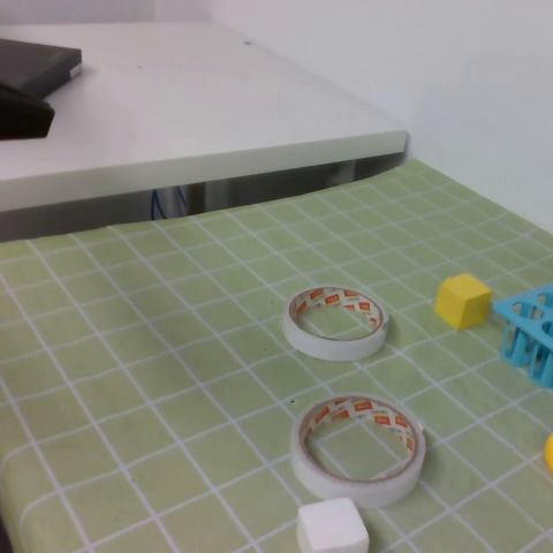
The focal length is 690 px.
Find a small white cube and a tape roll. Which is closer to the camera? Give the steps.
Small white cube: pixel (331, 527), depth: about 41.5 cm
Tape roll: pixel (377, 492), depth: about 46.0 cm
Compare the depths: 41.5 < 46.0
Answer: small white cube
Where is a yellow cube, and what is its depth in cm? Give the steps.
Pixel: (464, 296)
Endpoints: (455, 327), (471, 275)
Size in pixels = sqrt((471 - 455)^2 + (327 - 275)^2) = 54 px
Actual size: about 5.3 cm
Distance = focal length * actual size / size in pixels = 690 * 5.3 / 54 = 67.7 cm
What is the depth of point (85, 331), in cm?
59.0
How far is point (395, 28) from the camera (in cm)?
94.8
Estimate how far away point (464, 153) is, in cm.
90.3
